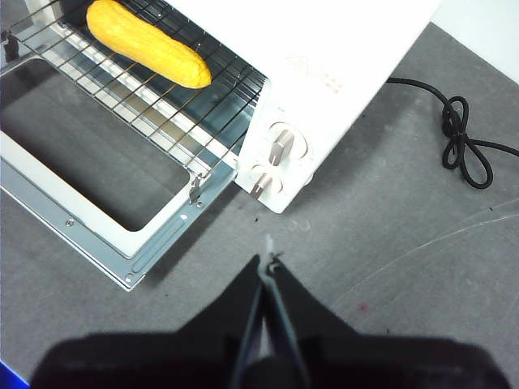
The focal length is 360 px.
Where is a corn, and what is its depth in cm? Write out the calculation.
Position in the image: (147, 44)
Endpoints: (138, 62), (159, 29)
Size in the image = √((159 − 138)² + (62 − 29)²) = 39 px
Physical size ≈ 3.9 cm
Distance from the camera = focal length × physical size ÷ size in the image = 360 × 3.9 ÷ 39 = 36.0 cm
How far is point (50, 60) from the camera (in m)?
0.408
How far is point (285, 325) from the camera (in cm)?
8.5
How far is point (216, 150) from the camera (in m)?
0.404
